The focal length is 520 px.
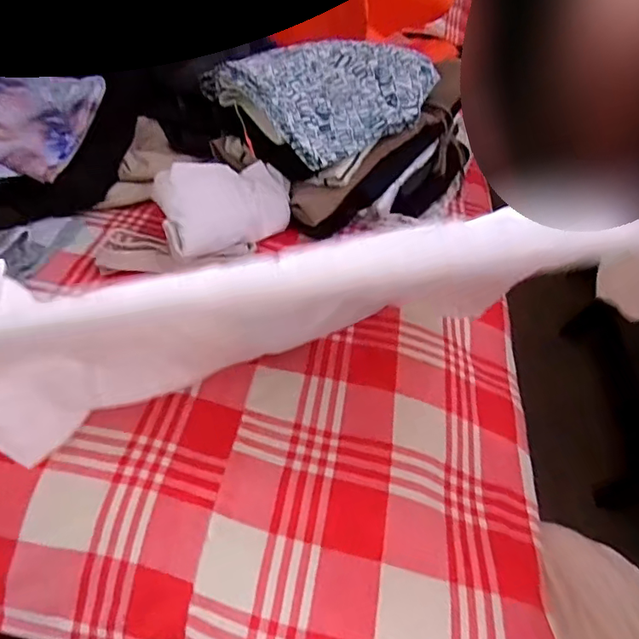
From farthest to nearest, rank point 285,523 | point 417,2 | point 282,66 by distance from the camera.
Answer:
1. point 417,2
2. point 282,66
3. point 285,523

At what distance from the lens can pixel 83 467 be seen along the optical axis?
0.425 metres

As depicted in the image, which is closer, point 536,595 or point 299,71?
point 536,595

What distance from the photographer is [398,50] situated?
697mm

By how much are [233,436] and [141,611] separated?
0.470 feet

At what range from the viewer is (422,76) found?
677 mm

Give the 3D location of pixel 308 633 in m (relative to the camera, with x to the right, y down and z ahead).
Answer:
(-0.008, 0.221, 0.369)

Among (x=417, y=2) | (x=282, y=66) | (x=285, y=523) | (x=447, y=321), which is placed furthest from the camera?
(x=417, y=2)

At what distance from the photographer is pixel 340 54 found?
2.316 feet

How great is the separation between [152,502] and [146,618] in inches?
3.20

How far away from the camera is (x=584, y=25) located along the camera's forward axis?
1210 millimetres

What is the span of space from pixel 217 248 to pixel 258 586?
0.349m

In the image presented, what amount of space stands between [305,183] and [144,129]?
0.922 ft

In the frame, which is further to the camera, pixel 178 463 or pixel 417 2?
pixel 417 2

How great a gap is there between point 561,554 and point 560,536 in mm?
18

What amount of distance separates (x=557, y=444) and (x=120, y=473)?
850mm

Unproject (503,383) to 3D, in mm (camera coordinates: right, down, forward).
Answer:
(203, 71, 578)

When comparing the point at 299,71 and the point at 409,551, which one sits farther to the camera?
the point at 299,71

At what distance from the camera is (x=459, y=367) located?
0.555 meters

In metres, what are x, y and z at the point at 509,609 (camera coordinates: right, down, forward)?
(0.143, 0.218, 0.394)

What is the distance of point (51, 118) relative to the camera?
635 mm

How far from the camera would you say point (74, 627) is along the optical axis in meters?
0.396

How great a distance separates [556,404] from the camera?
101.0 centimetres
